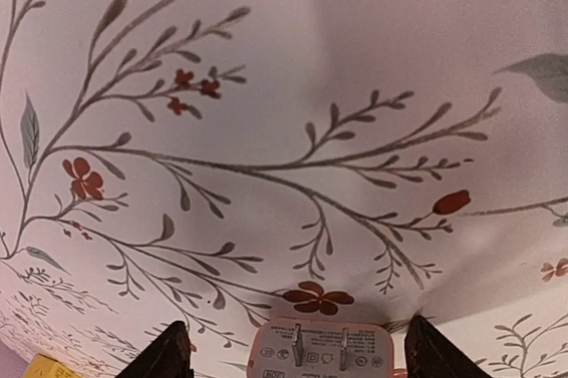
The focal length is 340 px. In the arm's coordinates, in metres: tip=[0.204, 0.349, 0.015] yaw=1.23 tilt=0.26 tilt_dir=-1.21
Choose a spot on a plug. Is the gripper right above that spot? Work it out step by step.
Plug: pixel (306, 362)
Where the gripper would land: (297, 338)
Offset right in the image ≈ 0.003 m
Offset up in the image ≈ -0.001 m
Image right, in the arm's axes = (cos(yaw), sin(yaw)) = (cos(1.23), sin(1.23)) = (0.334, 0.942)
Image up, in the arm's axes = (-sin(yaw), cos(yaw)) = (-0.942, 0.334)
Move = offset right * image right + offset up * image up = 0.003 * (0.334, 0.942) + (-0.001) * (-0.942, 0.334) = (0.002, 0.002) m
Goal = tip + move = (0.204, 0.349) + (0.002, 0.002) = (0.206, 0.351) m
Distance to move = sqrt(0.002^2 + 0.002^2) = 0.003 m
Lined up (within 0.02 m)? 0.003 < 0.02, so yes
